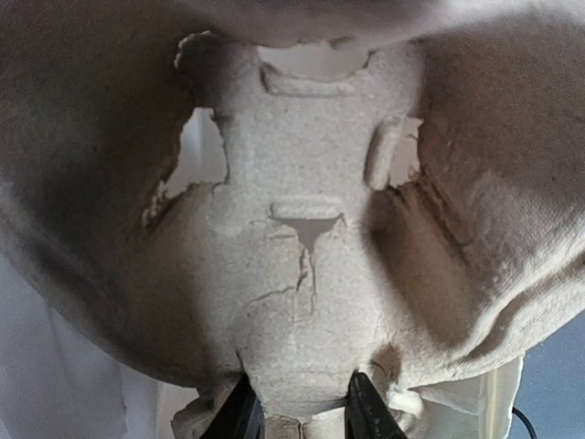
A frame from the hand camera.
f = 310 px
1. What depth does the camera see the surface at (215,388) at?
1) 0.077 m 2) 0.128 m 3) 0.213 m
1) 0.077 m
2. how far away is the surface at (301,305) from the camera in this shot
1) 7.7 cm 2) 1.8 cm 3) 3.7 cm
1) 7.7 cm
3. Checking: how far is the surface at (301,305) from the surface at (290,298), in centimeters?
0.3 cm
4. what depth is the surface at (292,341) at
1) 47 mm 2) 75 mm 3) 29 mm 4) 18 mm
2) 75 mm
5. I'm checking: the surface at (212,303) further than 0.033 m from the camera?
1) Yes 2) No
1) Yes
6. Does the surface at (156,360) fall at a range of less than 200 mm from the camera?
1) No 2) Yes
2) Yes
